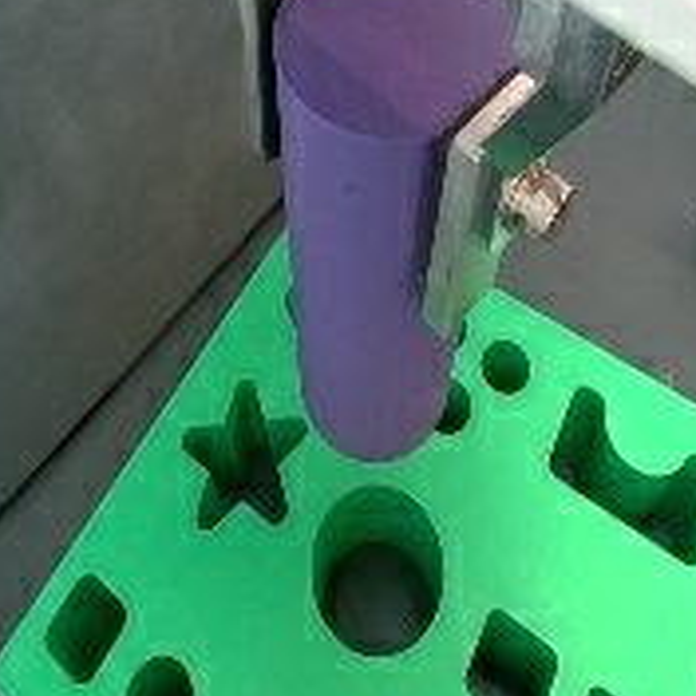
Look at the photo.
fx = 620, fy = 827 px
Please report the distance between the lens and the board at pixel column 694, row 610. Approximately 23.7 centimetres.
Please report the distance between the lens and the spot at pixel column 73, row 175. Approximately 32.8 centimetres.
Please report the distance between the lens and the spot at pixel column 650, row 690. Approximately 22.5 centimetres.
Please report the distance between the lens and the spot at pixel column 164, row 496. Approximately 26.5 centimetres.
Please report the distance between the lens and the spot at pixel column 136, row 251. Approximately 34.8 centimetres.
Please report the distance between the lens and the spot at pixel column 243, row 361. Approximately 29.2 centimetres.
